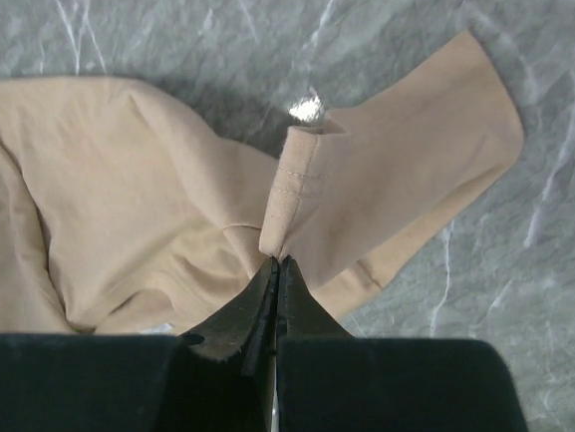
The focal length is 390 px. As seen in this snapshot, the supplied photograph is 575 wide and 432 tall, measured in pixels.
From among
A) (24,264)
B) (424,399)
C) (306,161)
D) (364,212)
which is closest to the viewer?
(424,399)

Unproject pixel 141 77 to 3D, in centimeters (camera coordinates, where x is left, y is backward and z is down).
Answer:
(10.5, -28.3, -10.0)

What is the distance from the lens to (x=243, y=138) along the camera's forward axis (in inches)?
10.59

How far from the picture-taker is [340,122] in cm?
21.7

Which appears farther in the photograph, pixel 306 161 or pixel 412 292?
pixel 412 292

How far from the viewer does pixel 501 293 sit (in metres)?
0.240

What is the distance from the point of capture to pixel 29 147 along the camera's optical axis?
0.331 m

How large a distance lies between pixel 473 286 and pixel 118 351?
0.252 metres

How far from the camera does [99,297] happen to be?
0.335 meters

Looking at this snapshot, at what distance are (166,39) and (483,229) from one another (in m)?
0.240

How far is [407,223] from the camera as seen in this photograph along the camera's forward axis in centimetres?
21.9

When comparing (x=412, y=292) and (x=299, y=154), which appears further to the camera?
(x=412, y=292)

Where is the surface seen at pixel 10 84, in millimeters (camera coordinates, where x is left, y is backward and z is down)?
(224, -318, -106)

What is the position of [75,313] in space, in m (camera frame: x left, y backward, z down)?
(0.189, -0.349, 0.087)

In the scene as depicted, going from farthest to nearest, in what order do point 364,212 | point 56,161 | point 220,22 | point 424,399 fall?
point 56,161 → point 220,22 → point 364,212 → point 424,399

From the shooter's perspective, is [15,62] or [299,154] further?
[15,62]

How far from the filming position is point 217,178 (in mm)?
233

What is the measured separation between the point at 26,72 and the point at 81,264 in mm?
164

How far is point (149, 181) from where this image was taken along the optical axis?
0.980ft

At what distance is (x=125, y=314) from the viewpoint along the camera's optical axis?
0.343 m

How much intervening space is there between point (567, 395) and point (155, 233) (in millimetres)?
303

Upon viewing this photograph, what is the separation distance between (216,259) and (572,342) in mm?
241

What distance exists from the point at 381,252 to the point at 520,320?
9.7 cm
